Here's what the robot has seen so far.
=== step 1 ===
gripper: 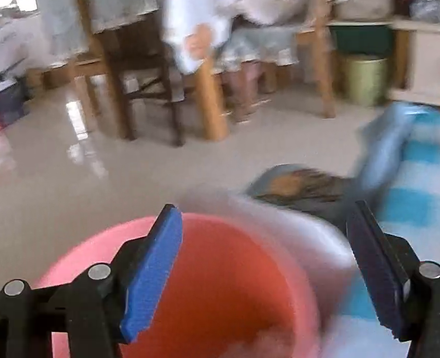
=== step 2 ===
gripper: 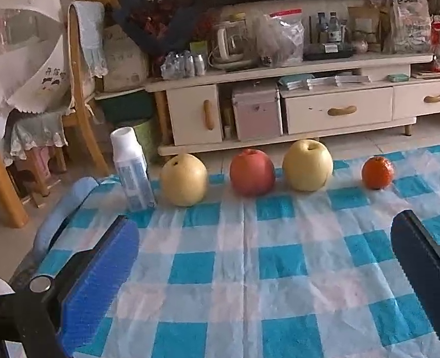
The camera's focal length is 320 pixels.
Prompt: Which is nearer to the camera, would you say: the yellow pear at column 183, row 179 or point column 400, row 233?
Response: point column 400, row 233

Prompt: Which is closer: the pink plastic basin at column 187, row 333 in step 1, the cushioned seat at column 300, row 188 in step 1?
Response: the pink plastic basin

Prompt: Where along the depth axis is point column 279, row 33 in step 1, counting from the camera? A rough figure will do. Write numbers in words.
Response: one thousand two hundred five millimetres

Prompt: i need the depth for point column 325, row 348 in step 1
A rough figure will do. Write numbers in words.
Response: two hundred three millimetres

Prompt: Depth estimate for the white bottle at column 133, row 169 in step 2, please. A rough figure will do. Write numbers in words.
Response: four hundred seventy-nine millimetres

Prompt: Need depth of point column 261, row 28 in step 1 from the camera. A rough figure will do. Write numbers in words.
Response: one thousand two hundred thirty-three millimetres

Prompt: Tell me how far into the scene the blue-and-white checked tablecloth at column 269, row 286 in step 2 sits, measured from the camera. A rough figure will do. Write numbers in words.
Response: three hundred forty millimetres

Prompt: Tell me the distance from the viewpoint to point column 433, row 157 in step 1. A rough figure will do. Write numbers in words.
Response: three hundred forty-two millimetres

